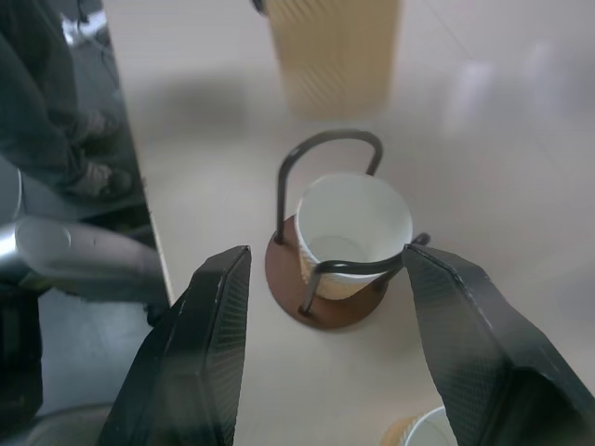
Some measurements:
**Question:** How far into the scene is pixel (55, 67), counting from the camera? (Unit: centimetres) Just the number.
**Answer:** 87.8

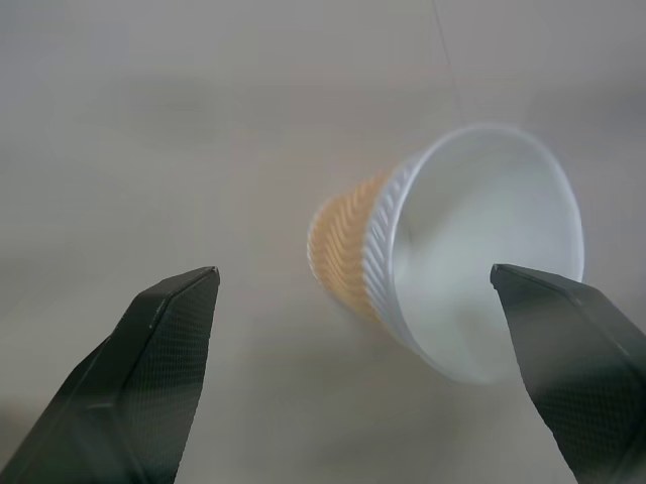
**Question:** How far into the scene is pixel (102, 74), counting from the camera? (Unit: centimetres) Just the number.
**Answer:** 15.3

